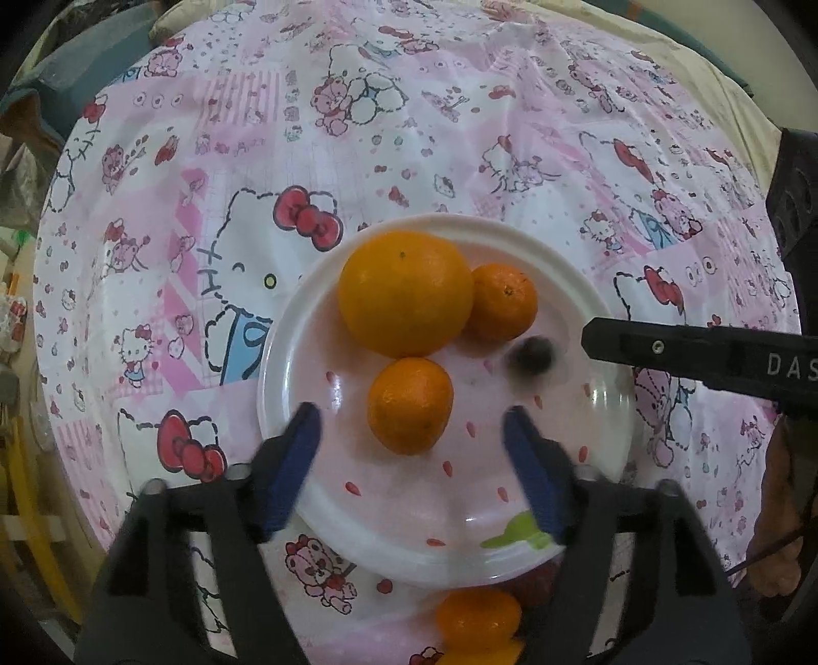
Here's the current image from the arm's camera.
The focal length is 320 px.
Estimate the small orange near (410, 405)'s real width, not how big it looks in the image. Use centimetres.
3.7 centimetres
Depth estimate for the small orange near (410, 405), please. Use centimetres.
12.4 centimetres
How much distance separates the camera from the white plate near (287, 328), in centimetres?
14.7 centimetres
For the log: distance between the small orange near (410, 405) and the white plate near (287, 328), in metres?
0.072 metres
